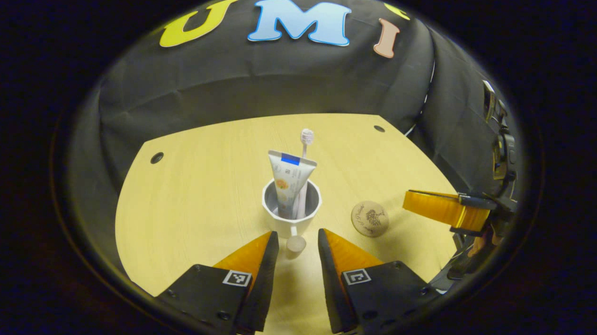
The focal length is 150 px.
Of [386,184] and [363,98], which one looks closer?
[386,184]

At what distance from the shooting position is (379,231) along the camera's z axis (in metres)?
0.255

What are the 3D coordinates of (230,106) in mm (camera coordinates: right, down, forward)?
(-260, -270, 499)

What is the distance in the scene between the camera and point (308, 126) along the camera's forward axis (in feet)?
1.716

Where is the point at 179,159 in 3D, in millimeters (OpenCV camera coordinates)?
(-346, -30, 340)

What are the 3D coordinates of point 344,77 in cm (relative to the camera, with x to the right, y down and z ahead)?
(20.5, -45.1, 53.1)

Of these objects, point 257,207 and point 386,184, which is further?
point 386,184

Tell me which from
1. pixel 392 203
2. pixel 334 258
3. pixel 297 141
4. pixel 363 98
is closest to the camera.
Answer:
pixel 334 258

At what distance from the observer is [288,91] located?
529 mm

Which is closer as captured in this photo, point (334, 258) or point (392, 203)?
point (334, 258)

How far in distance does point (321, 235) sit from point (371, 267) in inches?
2.82

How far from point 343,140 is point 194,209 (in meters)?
0.477

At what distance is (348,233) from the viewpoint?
0.826ft

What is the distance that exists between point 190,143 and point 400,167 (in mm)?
694

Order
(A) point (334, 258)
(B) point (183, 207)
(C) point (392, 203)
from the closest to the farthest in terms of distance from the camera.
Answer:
(A) point (334, 258) → (B) point (183, 207) → (C) point (392, 203)

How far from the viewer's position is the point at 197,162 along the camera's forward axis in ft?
1.116

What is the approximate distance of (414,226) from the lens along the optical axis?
0.262 meters

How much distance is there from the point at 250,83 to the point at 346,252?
1.969ft

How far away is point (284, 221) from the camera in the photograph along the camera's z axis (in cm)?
16.8

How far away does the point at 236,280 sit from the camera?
5.5 centimetres

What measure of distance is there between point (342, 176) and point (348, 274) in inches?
12.22

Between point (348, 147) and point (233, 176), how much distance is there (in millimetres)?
346

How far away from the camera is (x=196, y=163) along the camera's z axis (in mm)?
336
